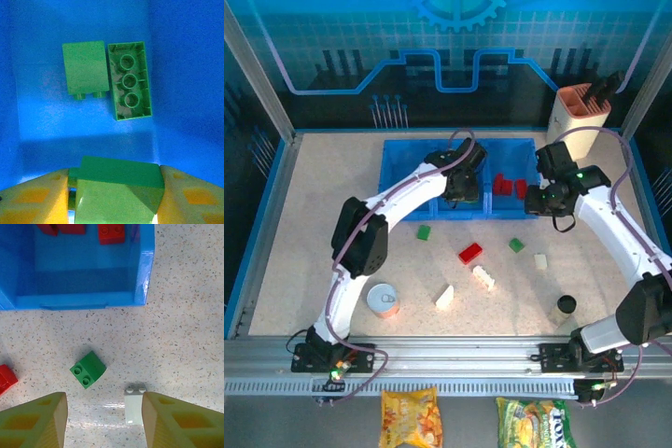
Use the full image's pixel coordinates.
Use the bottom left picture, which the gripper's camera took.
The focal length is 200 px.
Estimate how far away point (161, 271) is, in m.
0.256
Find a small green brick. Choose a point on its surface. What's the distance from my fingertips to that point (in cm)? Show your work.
Where the fingertips would meet: pixel (104, 402), depth ≈ 9.3 cm
Small green brick: pixel (88, 368), depth ≈ 24.2 cm
Ahead = object depth − fingertip depth = 24.2 − 9.3 = 14.9 cm
Right of the fingertips ≈ -1.7 cm
Down from the fingertips ≈ 1.5 cm
Straight-line distance = √(ahead² + right² + down²) = √(14.9² + (-1.7)² + 1.5²) = 15.1 cm
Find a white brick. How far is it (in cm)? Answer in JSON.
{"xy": [134, 397], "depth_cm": 24.8}
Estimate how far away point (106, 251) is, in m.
0.259
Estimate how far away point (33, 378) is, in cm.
27.7
